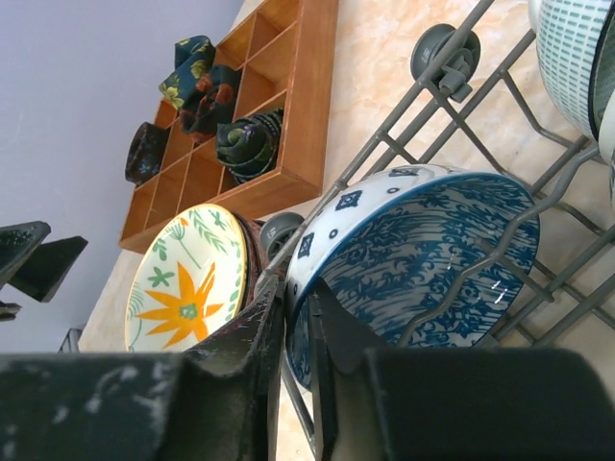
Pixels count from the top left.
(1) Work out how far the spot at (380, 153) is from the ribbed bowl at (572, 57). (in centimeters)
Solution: 18 cm.
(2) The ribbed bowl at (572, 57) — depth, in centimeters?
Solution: 12 cm.
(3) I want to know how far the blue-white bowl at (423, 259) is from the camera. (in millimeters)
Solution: 183 mm.
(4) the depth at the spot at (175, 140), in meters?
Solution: 0.52 m.
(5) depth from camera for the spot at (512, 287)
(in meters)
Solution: 0.18 m.
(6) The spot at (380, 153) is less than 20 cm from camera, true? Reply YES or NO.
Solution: NO.
